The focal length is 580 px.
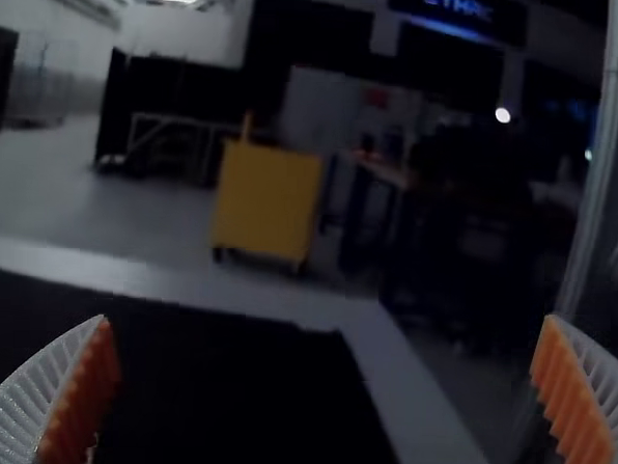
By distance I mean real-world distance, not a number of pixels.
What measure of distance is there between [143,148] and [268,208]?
9.444 ft

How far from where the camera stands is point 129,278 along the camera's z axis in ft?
3.448

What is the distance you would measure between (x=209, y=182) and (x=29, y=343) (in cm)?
563.2

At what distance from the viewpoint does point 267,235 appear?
3962 millimetres

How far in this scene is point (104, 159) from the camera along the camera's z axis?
620.9 cm

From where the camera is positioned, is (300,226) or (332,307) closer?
(332,307)

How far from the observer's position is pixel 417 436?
0.656 meters

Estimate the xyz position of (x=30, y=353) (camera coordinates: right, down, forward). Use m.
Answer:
(-0.357, 0.153, 0.632)

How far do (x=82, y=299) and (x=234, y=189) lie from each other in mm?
3097

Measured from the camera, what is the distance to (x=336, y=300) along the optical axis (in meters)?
1.207

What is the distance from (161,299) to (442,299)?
2.716 metres

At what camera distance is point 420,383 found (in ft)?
2.710

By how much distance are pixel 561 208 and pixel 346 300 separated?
6.962ft

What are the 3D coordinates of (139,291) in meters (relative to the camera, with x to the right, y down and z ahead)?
(-0.309, 0.107, 0.998)

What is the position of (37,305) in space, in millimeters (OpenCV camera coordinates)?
(-425, 113, 793)

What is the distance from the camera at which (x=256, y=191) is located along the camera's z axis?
3910 mm

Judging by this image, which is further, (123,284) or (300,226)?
(300,226)

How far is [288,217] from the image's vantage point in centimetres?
390.4

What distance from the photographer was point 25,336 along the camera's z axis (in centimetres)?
67.6

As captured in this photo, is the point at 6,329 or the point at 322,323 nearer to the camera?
the point at 6,329

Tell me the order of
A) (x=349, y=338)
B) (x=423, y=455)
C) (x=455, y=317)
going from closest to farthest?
(x=423, y=455), (x=349, y=338), (x=455, y=317)

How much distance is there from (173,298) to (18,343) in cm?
37.8

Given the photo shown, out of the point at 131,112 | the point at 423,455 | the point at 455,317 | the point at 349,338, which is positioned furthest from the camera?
the point at 131,112
